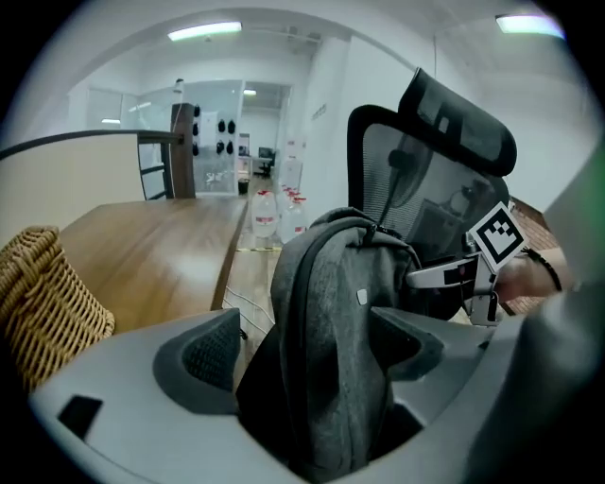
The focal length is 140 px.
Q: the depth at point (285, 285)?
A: 0.4ft
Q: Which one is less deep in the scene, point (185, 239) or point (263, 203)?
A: point (185, 239)
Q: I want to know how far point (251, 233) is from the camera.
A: 5.4ft
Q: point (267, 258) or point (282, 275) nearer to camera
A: point (282, 275)
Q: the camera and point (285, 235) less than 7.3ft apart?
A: yep
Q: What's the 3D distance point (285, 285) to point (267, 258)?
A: 4.1ft
